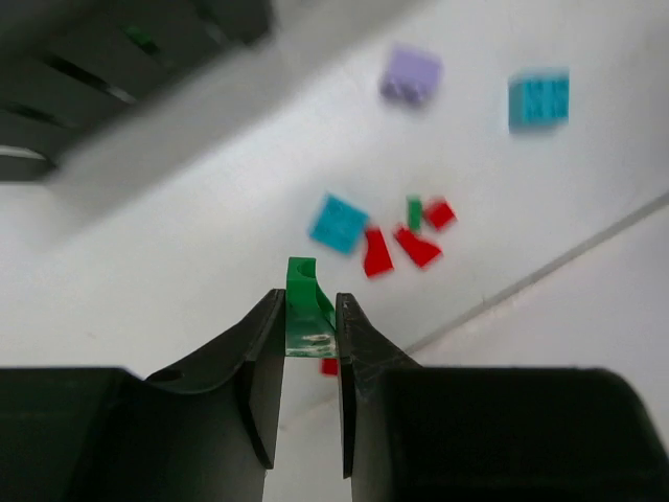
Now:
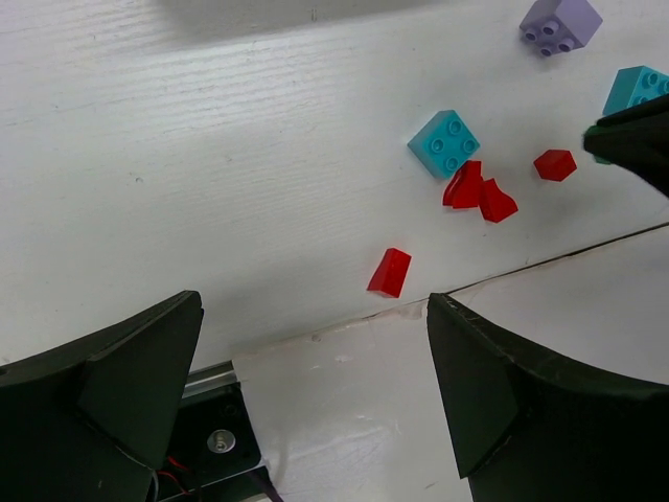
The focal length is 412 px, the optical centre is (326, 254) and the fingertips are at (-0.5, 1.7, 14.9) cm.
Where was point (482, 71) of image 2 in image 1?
[354, 141]
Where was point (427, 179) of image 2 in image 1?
[339, 257]
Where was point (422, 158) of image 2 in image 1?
[324, 243]
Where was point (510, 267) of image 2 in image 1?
[470, 311]
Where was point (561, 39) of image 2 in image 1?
[411, 89]
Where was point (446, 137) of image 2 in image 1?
[330, 220]
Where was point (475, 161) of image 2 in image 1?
[372, 227]
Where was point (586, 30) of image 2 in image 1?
[429, 74]
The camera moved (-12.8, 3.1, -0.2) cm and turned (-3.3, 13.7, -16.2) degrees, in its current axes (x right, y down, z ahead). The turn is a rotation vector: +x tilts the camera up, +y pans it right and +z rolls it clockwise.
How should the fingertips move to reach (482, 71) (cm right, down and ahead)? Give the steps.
Same point in image 1: (354, 141)
Lens distortion: small
With the camera's turn undone = (354, 141) rotated by (3.3, -13.7, 16.2) degrees = (290, 113)
Parallax in x = 290 - 482 = -192 px
Pixels from centre = 290 - 326 = -36 px
Depth = (focal length · move right - pixels from centre · move ahead) / parallax = (412 · (-12.8) - (-36) · (-0.2)) / (-192) = (-5273.6 - 7.2) / (-192) = -5280.8 / (-192) = 27.5 cm
Right of the camera ≈ 10.5 cm
Down from the camera ≈ -12.4 cm
From the fingertips = (right, down, depth) - fingertips = (10.5, -12.4, 27.5) - (-0.5, 1.7, 14.9) = (11.0, -14.1, 12.6) cm
Between the fingers? no
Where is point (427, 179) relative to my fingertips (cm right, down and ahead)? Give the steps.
Same point in image 1: (339, 257)
Lens distortion: small
With the camera's turn undone = (339, 257) rotated by (3.3, -13.7, 16.2) degrees = (243, 223)
Parallax in x = 243 - 427 = -184 px
Pixels from centre = 243 - 326 = -83 px
Depth = (focal length · move right - pixels from centre · move ahead) / parallax = (412 · (-12.8) - (-83) · (-0.2)) / (-184) = (-5273.6 - 16.6) / (-184) = -5290.2 / (-184) = 28.8 cm
Right of the camera = (x - centre x) · depth / focal length = (427 - 326) · 28.8 / 412 = 7.1 cm
Down from the camera = (y - centre y) · depth / focal length = (179 - 254) · 28.8 / 412 = -5.2 cm
From the fingertips = (right, down, depth) - fingertips = (7.1, -5.2, 28.8) - (-0.5, 1.7, 14.9) = (7.6, -6.9, 13.9) cm
Between the fingers? no
